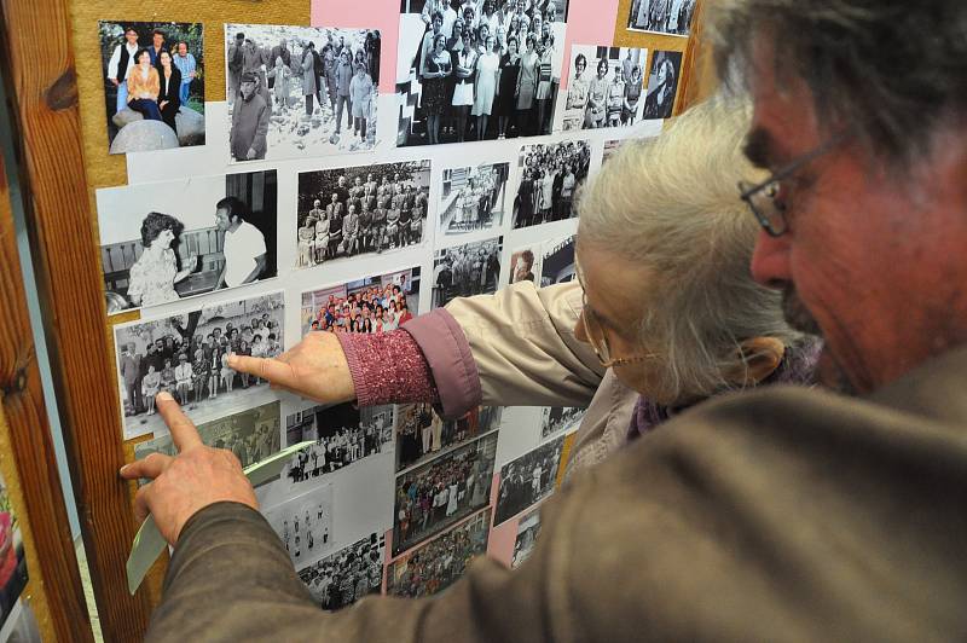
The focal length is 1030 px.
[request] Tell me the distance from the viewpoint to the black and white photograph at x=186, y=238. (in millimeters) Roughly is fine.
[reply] 805
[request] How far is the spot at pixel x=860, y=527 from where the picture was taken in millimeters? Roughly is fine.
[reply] 478
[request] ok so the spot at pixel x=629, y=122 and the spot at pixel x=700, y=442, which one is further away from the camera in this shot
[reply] spot at pixel x=629, y=122
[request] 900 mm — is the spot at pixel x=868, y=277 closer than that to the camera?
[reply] yes
